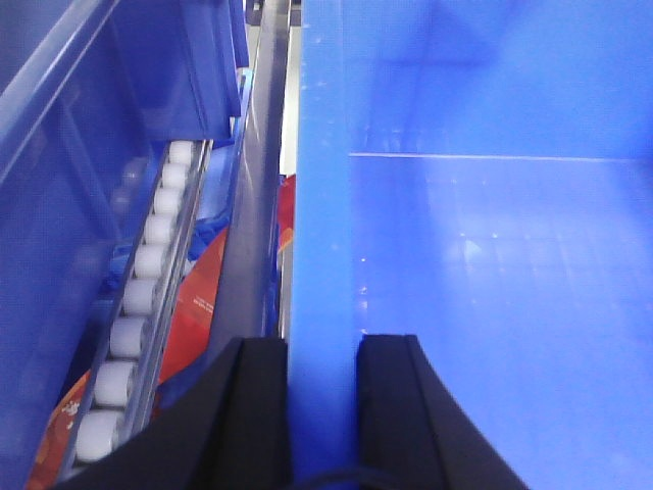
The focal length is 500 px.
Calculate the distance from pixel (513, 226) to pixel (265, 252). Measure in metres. 0.185 m
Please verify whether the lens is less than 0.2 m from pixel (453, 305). No
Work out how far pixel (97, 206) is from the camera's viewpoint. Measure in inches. 14.7 in
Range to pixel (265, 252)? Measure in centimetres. 40.1 cm
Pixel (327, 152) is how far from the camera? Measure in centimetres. 15.7 cm
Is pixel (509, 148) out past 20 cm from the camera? Yes
